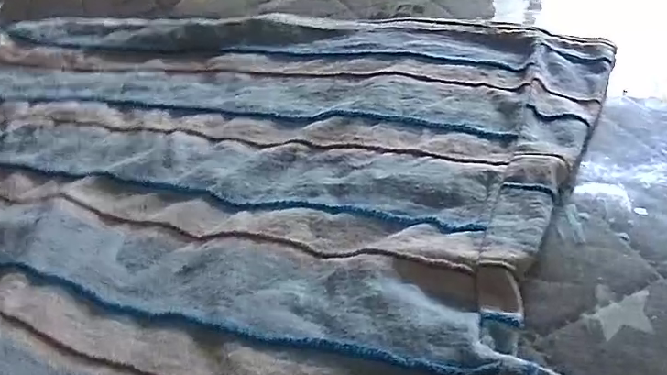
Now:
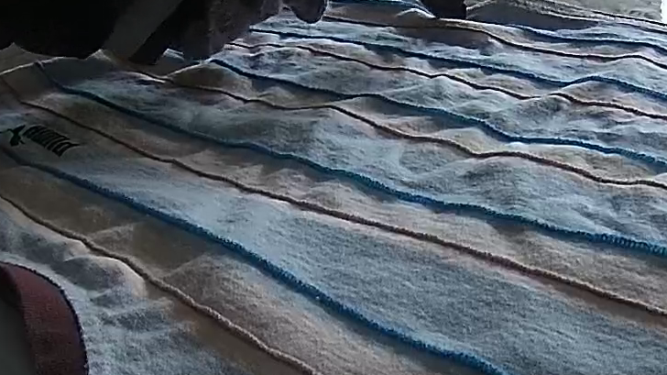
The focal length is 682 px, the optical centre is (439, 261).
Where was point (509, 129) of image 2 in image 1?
[237, 195]
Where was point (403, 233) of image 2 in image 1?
[105, 364]
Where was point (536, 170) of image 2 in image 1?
[250, 252]
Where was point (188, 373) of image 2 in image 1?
out of view
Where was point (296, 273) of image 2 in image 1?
out of view
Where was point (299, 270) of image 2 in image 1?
out of view
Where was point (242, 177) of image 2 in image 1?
out of view
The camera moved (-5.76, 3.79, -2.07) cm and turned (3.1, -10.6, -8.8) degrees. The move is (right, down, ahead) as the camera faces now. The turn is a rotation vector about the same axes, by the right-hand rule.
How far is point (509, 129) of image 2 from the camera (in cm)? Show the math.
In image 1: (237, 195)
Lens distortion: too large to triangulate
Depth ≈ 28.5 cm
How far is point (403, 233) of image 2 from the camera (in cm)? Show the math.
In image 1: (105, 364)
Lens distortion: too large to triangulate
Depth ≈ 22.0 cm
